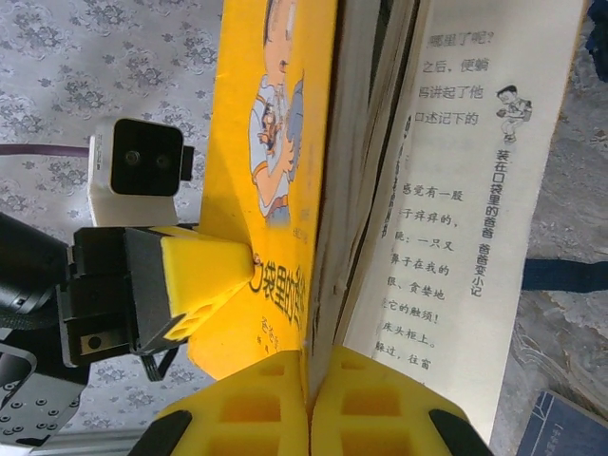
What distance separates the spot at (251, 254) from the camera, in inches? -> 6.2 in
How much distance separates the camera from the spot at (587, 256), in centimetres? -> 26.2 cm
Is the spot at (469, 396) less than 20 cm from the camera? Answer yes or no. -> Yes
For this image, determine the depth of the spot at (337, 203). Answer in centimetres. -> 7.2 cm
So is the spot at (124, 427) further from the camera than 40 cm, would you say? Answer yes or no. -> Yes
